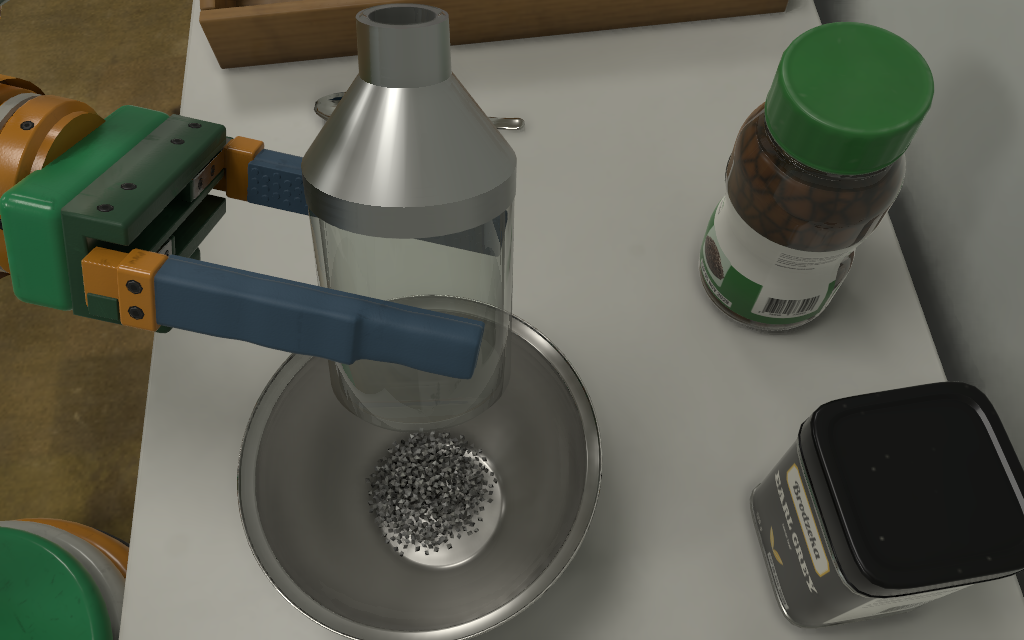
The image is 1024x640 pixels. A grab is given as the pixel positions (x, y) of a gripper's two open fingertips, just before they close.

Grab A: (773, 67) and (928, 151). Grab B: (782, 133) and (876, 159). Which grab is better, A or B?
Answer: A

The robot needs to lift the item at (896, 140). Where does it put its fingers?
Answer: [[739, 100], [925, 169]]

